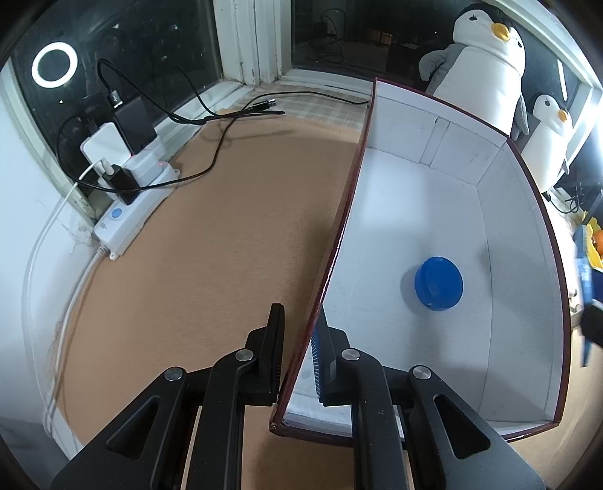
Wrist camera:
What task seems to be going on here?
Gripping or moving a box
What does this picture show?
A black two-jaw gripper is at the edge of a white-lined box with a dark red rim holding a round blue object, on a brown surface near windows, with a power strip, cables and penguin plush toys around it.
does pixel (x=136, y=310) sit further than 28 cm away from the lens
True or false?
False.
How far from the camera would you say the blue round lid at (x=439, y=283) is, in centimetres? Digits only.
17.5
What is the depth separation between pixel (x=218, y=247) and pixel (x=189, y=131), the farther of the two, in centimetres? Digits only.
9.5
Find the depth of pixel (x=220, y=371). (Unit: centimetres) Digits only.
6.9
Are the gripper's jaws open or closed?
The gripper's jaws are open, with a gap between them.
